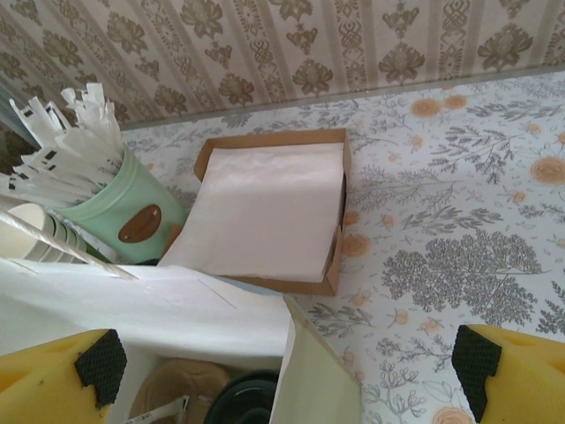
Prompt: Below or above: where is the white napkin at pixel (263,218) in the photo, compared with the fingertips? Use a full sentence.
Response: In the photo, the white napkin at pixel (263,218) is above the fingertips.

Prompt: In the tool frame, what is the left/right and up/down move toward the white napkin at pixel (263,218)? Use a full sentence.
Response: In the end effector's frame, pointing the fingers straight at the white napkin at pixel (263,218) calls for a shift of 2 centimetres to the left and 11 centimetres down.

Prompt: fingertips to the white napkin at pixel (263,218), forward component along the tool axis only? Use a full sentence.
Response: The remaining forward travel before the fingers are even with the white napkin is 31 centimetres.

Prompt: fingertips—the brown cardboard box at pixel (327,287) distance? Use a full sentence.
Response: The gap from the gripper tips to the brown cardboard box is around 28 centimetres.

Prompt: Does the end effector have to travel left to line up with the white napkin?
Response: Yes.

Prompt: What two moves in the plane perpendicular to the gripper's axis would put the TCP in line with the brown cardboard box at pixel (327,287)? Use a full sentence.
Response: Aligning the claw with the brown cardboard box at pixel (327,287) in the gripper's own frame takes 5 centimetres to the right and 16 centimetres down.

